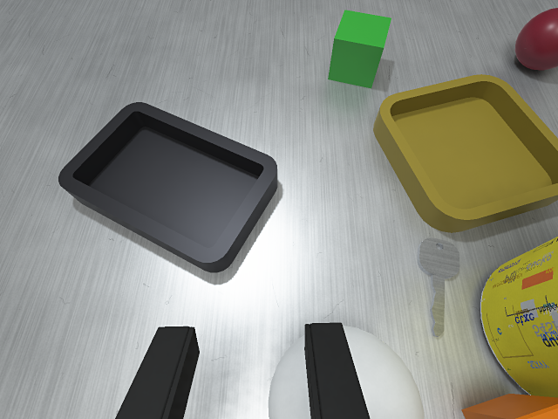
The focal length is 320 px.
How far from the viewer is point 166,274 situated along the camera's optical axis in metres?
0.174

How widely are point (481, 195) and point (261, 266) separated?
0.138m

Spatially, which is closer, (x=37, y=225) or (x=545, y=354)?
(x=545, y=354)

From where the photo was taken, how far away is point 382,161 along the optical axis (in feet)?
0.678

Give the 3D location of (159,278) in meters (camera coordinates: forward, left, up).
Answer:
(0.173, 0.065, -0.037)

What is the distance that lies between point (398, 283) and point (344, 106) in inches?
5.07

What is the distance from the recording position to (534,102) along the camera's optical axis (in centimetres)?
22.9

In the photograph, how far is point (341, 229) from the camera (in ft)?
0.608

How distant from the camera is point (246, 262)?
6.96 inches

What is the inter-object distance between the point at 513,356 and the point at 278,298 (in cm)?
10.8

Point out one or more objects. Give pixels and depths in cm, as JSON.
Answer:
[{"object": "tray", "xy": [173, 183], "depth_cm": 19.7}, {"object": "cube", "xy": [358, 48], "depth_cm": 21.3}, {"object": "ball", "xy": [374, 374], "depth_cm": 10.3}, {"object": "key", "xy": [438, 271], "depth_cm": 16.9}]

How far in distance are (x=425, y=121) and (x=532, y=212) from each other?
0.085 m

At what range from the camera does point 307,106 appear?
229 mm

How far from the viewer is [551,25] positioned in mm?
214

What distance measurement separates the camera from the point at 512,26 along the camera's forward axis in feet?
0.881

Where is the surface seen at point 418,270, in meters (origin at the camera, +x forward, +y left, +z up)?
(0.174, -0.076, -0.033)

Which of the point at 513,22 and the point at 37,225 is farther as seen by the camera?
the point at 513,22

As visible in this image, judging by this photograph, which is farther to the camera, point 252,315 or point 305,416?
point 252,315
